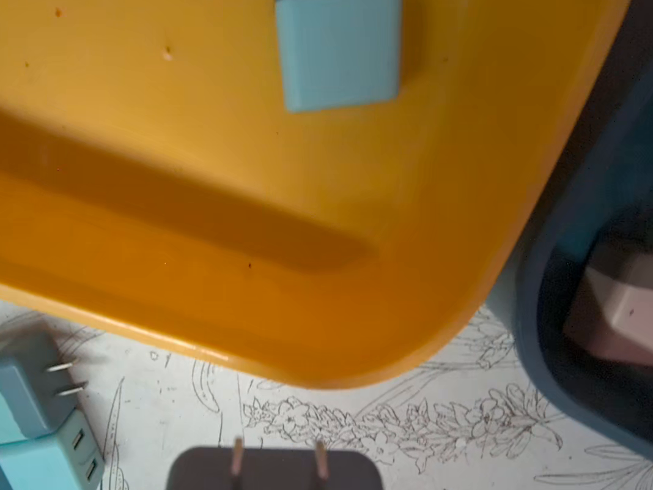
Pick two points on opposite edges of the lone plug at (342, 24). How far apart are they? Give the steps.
Real span ≈ 4.1 cm
Edges: (276, 28), (401, 22)
Span in the image = √((401 - 276)² + (28 - 22)²) = 125 px
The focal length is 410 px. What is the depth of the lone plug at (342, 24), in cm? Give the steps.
Depth = focal length · real span / span in the image = 410 · 4.1 / 125 = 13.4 cm
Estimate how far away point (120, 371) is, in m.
0.210
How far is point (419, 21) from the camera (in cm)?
15.7
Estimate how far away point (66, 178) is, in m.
0.178
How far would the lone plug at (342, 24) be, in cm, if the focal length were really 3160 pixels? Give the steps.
Depth = focal length · real span / span in the image = 3160 · 4.1 / 125 = 103.6 cm
